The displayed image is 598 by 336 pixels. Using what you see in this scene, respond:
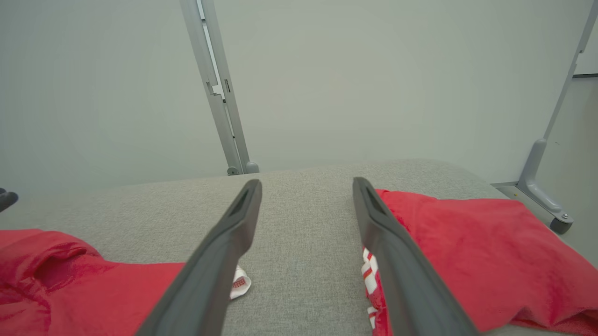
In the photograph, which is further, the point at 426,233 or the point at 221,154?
the point at 221,154

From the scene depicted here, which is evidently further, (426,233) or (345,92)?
(345,92)

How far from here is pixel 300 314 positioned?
19.5 centimetres

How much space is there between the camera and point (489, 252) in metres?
0.195

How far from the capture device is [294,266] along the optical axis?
237mm

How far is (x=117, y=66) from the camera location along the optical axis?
0.606 metres

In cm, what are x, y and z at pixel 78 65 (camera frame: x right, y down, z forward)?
(-60.2, -28.2, 60.3)

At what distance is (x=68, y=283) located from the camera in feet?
0.692

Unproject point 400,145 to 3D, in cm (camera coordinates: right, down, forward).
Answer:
(32.3, -6.9, 72.7)

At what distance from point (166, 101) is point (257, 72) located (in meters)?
0.275

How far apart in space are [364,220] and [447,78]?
28.22 inches

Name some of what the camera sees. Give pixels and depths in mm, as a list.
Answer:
- folded garment (467, 252): 197 mm
- red garment (69, 289): 199 mm

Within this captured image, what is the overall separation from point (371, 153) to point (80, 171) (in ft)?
3.213

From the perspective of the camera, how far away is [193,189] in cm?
40.7

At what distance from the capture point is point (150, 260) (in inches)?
10.19

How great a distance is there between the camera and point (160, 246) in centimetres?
27.8

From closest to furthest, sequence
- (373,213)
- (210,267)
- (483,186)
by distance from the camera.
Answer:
1. (210,267)
2. (373,213)
3. (483,186)

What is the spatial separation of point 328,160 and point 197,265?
0.702 m
